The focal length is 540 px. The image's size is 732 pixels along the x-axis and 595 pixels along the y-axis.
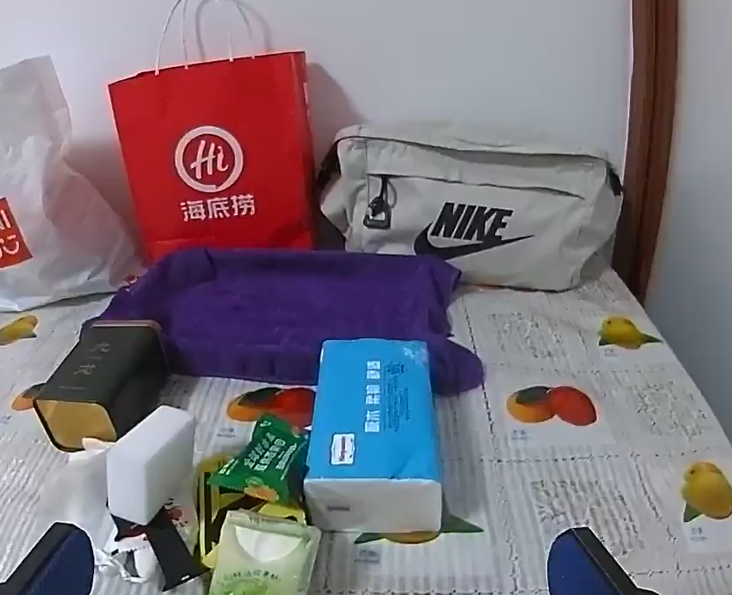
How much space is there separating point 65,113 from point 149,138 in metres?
0.118

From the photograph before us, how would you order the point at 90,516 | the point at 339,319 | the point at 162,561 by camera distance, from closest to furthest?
the point at 162,561
the point at 90,516
the point at 339,319

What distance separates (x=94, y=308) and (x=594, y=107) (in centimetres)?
76.6

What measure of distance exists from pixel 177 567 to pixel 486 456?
9.73 inches

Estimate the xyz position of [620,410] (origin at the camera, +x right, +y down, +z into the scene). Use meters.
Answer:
(0.235, 0.096, 0.446)

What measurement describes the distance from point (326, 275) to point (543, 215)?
272 mm

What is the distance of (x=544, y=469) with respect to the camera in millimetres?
391

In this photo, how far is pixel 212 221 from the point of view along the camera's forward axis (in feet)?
2.183

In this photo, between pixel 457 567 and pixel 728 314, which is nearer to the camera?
pixel 457 567

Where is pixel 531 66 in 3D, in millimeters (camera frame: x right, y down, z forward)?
(241, -339, 703)

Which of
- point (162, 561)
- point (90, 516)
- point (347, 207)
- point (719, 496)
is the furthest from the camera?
point (347, 207)

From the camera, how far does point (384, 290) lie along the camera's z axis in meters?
0.622

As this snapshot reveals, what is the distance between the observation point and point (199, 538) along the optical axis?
1.040 ft

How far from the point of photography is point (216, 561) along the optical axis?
272mm

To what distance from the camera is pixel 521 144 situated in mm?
620

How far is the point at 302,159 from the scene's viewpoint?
0.641 metres

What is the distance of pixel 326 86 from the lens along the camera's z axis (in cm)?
70.8

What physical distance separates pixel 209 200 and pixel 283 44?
0.800 feet

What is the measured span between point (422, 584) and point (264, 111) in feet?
1.722

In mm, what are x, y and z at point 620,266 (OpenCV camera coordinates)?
(422, -63, 819)

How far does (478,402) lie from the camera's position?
1.507ft

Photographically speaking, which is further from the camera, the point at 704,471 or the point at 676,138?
the point at 676,138

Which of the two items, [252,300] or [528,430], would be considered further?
[252,300]
